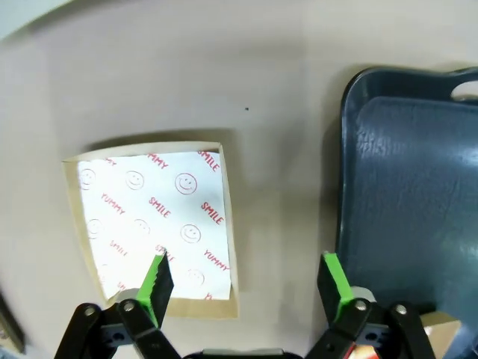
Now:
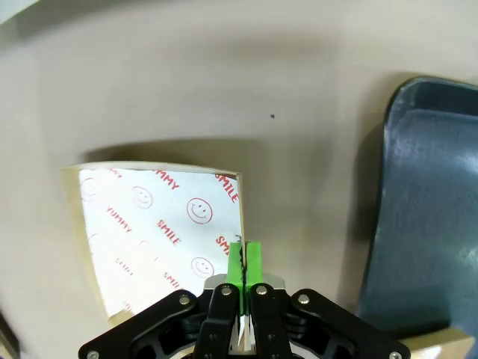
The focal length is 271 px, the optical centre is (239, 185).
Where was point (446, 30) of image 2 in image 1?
[406, 23]
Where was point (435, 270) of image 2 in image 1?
[412, 250]
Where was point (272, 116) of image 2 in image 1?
[247, 109]
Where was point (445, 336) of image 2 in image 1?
[430, 318]
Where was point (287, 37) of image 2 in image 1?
[256, 41]
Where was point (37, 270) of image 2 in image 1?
[44, 259]
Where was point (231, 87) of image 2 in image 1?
[210, 87]
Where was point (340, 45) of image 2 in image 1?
[304, 45]
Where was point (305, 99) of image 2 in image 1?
[274, 93]
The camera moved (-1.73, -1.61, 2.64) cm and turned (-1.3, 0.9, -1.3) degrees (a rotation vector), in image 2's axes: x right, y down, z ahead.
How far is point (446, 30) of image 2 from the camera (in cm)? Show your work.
Match in image 1: (406, 23)
Lens distortion: too large to triangulate
Depth by eye ≈ 12.9 cm
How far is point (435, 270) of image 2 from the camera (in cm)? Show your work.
Match in image 1: (412, 250)
Lens distortion: too large to triangulate
Depth by eye ≈ 17.9 cm
